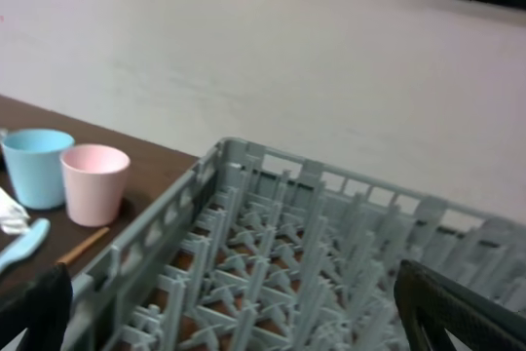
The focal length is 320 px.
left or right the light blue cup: Left.
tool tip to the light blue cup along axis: 10.2 in.
